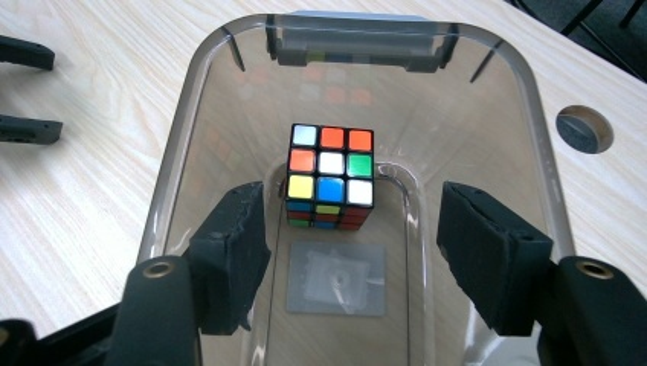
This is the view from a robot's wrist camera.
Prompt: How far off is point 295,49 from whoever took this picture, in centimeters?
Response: The depth is 18.2 centimeters.

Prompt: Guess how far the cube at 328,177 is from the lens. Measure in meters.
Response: Roughly 0.209 meters.

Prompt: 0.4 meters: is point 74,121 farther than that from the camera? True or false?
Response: false

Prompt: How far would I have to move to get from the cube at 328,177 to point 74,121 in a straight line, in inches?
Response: It comes to 9.8 inches.

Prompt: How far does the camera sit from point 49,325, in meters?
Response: It's 0.235 meters away.

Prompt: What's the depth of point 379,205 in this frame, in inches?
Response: Roughly 10.5 inches.

